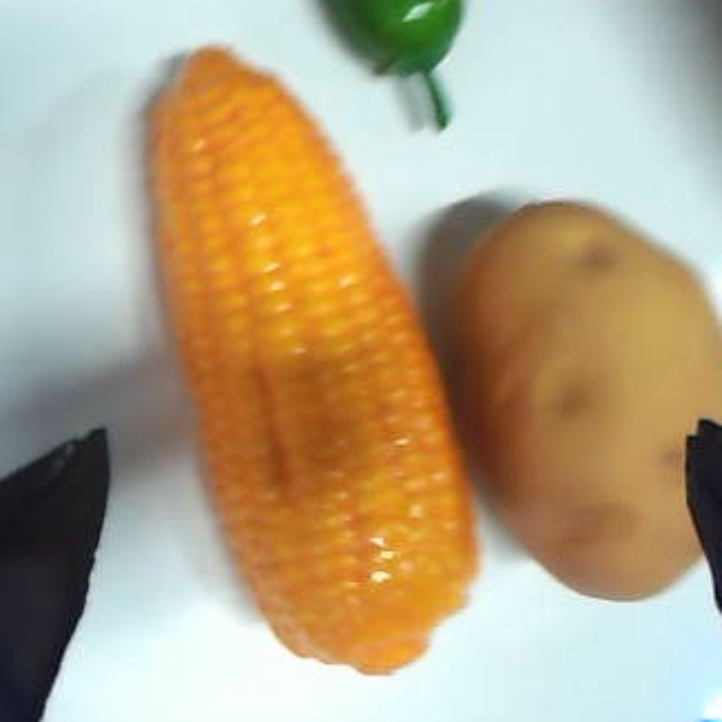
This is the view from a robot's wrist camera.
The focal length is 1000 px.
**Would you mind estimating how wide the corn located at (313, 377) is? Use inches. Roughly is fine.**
about 2 in

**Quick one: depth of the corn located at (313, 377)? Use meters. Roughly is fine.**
about 0.19 m

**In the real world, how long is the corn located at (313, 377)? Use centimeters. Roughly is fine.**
about 13 cm

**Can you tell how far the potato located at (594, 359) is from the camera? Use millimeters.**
about 212 mm

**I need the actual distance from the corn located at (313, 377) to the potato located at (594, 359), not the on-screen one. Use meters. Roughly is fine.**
about 0.06 m

